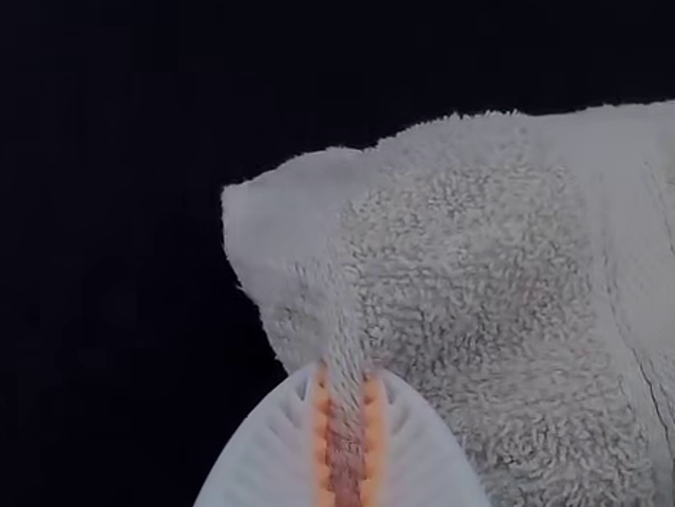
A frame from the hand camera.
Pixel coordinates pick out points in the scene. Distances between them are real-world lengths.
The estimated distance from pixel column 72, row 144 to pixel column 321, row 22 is 8.3 cm.
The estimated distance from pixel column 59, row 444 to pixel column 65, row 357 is 2.3 cm.
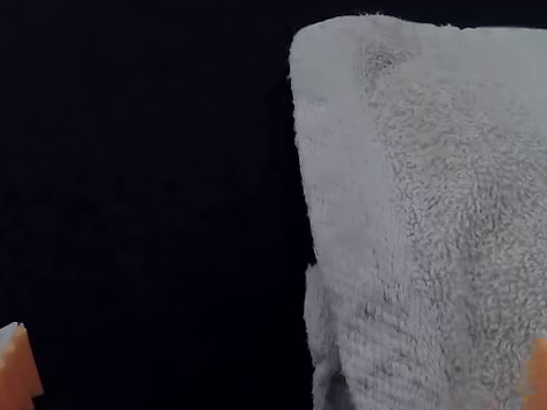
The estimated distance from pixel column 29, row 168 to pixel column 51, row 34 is 5.2 cm.
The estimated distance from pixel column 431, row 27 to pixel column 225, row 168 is 8.0 cm.
